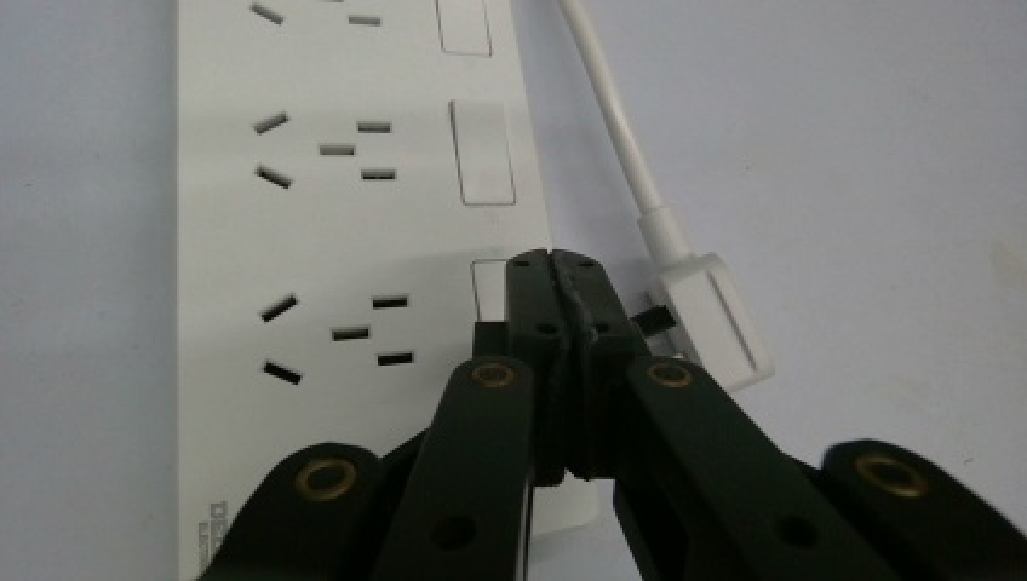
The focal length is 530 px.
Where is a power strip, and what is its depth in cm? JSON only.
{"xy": [362, 204], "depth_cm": 12.3}
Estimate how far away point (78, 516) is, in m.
0.113
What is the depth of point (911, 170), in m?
0.220
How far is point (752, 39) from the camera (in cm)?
21.2
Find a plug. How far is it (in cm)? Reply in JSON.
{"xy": [715, 337], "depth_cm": 13.2}
